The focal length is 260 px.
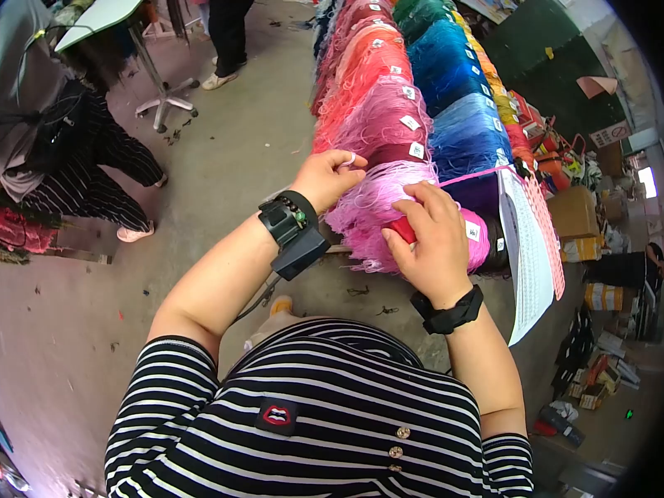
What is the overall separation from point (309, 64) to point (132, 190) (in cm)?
173.5

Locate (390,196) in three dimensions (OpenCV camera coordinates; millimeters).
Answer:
(79, -71, 336)

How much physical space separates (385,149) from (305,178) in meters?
0.139

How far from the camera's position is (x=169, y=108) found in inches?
48.57

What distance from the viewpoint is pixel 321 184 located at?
317 mm

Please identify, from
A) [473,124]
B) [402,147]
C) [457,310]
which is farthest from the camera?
[473,124]

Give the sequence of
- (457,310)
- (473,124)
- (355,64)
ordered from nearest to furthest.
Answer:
(457,310) → (473,124) → (355,64)

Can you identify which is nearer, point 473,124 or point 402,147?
point 402,147

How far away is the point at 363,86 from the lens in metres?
0.462

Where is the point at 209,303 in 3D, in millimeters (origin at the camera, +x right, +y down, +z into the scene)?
(-141, 64, 268)

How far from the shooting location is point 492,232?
34.3 centimetres

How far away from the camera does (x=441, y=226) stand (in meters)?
0.275

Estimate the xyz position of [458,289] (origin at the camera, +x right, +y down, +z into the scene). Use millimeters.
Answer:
(153, 48, 278)

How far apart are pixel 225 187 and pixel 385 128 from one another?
1133 millimetres

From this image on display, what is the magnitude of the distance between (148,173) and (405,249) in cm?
117.7

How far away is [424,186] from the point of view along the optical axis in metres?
0.297

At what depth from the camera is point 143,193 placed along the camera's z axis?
115.0cm

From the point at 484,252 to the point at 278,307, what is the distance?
1.094 meters

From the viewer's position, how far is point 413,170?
1.084ft

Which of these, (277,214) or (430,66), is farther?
(430,66)

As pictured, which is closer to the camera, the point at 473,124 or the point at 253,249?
the point at 253,249

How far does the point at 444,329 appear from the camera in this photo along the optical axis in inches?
11.03

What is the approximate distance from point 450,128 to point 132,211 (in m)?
1.169
